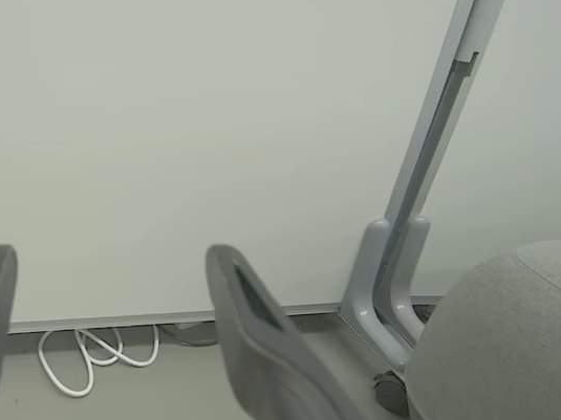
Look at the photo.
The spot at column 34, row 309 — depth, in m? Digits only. 0.688
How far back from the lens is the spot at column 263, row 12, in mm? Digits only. 647
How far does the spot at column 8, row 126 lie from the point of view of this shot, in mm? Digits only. 562
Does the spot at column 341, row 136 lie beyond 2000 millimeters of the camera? Nope
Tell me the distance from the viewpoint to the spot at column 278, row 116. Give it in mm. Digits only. 723
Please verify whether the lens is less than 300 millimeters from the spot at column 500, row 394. Nope
